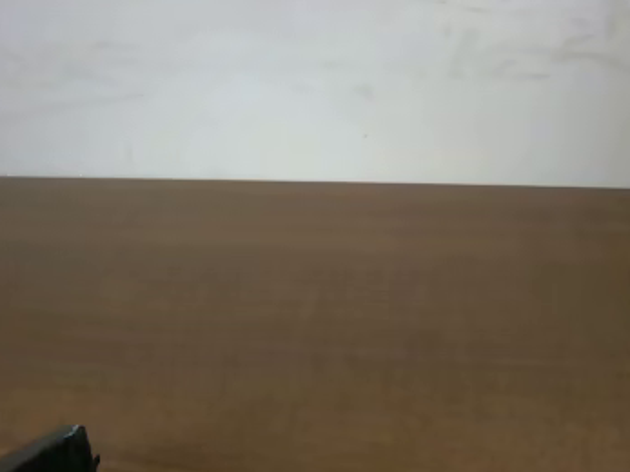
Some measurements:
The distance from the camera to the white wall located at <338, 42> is 58.1 centimeters.
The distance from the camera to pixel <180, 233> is 56.5 centimeters.
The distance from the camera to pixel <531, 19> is 53.5 centimeters.
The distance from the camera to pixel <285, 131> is 63.5 centimeters.
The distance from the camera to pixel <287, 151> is 64.4 centimeters.
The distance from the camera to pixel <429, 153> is 61.3 centimeters.
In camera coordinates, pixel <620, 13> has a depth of 51.6 centimeters.
